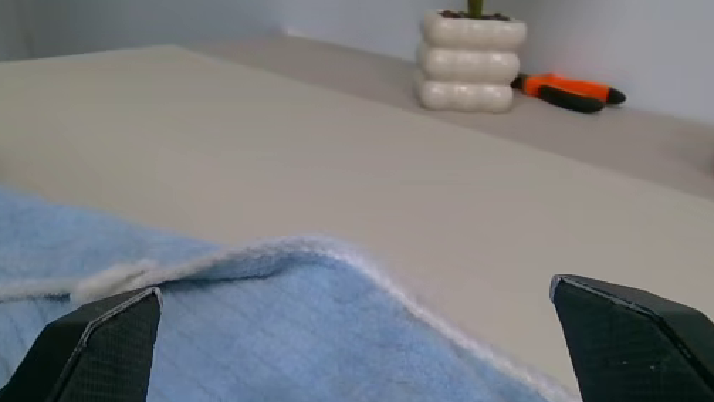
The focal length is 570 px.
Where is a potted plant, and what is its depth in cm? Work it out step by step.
Location: (467, 50)
Edges: (427, 16), (520, 22)
Apparent size = sqrt((520 - 427)^2 + (22 - 16)^2) = 93 px
Physical size: about 8.5 cm
Distance from the camera = focal length * physical size / apparent size = 570 * 8.5 / 93 = 52.1 cm
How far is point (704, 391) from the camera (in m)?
0.064
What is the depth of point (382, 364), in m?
0.203
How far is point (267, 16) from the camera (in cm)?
85.5
